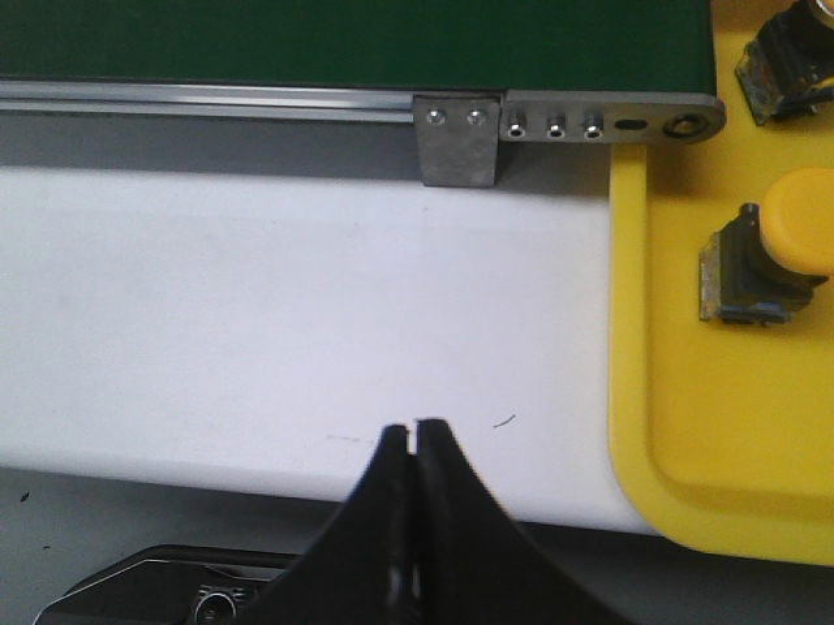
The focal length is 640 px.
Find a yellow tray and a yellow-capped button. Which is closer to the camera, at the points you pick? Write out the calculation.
Yellow tray: pixel (722, 409), depth ≈ 26.1 cm
Yellow-capped button: pixel (798, 207), depth ≈ 20.7 cm
Compare the depths: 20.7 < 26.1
Closer: yellow-capped button
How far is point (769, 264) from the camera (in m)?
0.224
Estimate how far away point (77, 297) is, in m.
0.300
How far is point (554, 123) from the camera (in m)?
0.243
